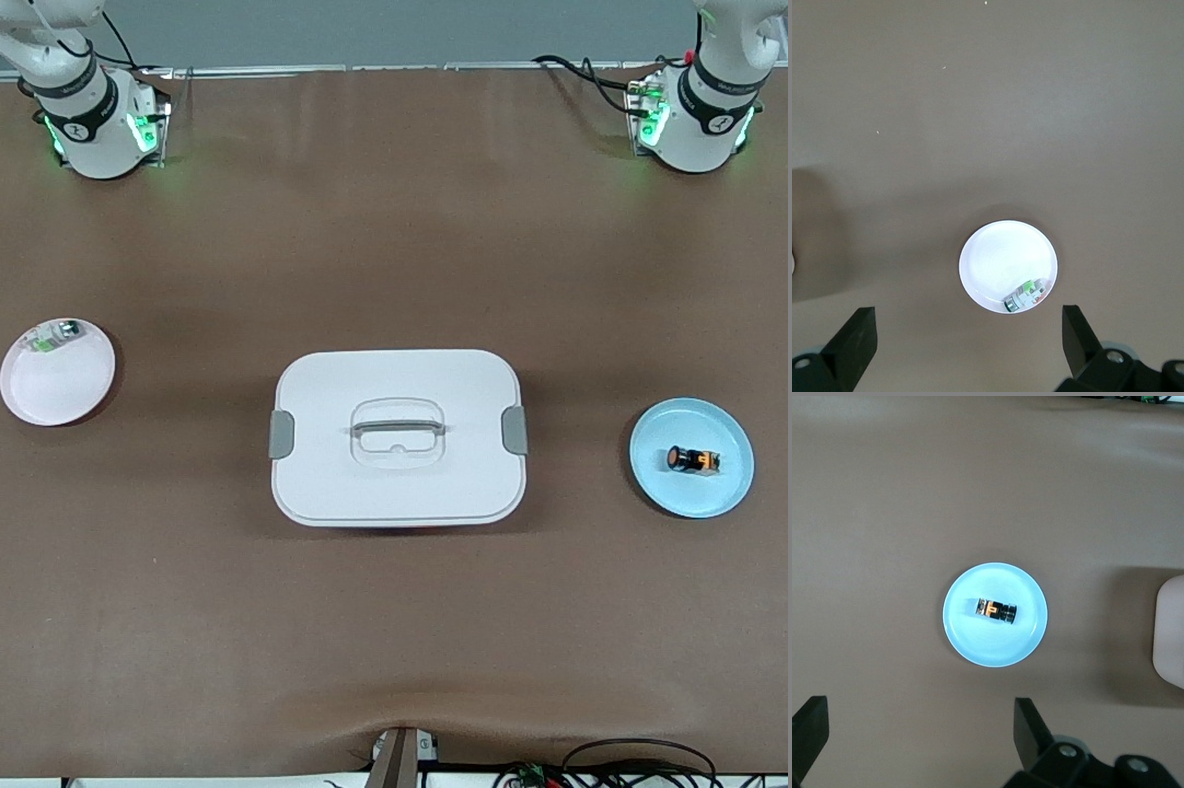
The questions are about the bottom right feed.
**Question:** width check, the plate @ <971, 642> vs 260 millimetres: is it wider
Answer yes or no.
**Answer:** no

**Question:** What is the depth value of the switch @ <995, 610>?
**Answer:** 0.545 metres

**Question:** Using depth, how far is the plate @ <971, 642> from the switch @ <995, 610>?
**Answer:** 0.077 metres

